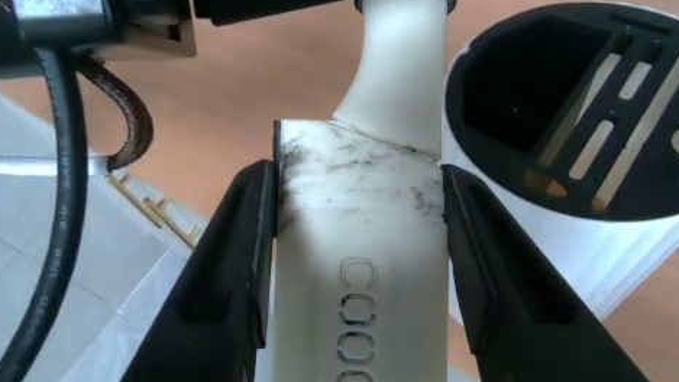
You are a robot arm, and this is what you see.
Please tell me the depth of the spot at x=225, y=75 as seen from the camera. 62.7 cm
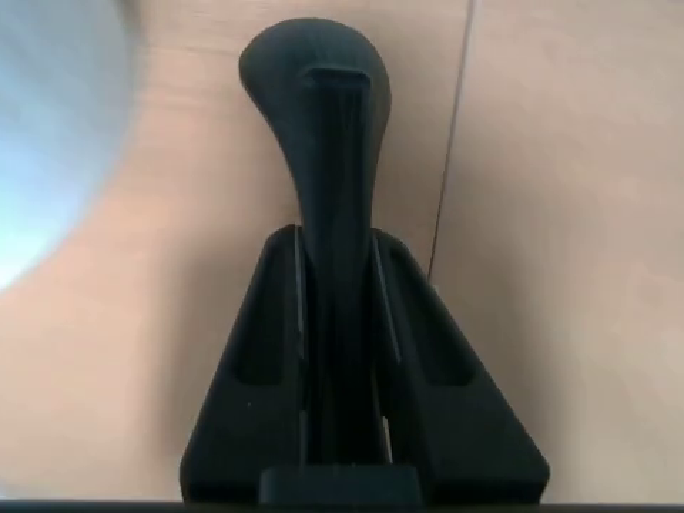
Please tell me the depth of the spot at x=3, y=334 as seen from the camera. 15.9 cm
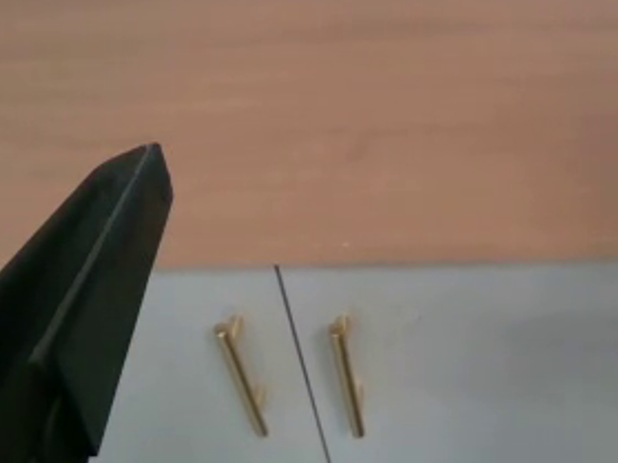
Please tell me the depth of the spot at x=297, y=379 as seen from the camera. 60.3 cm
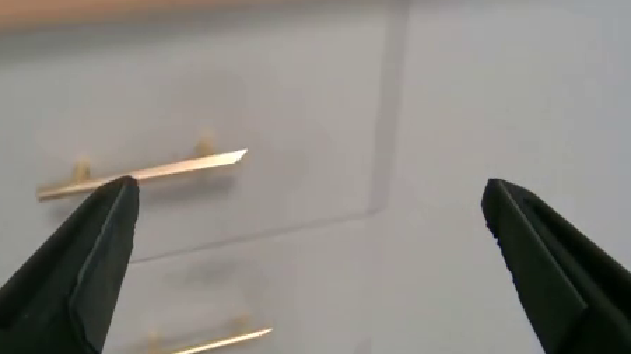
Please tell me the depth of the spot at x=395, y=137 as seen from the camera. 41.1 cm
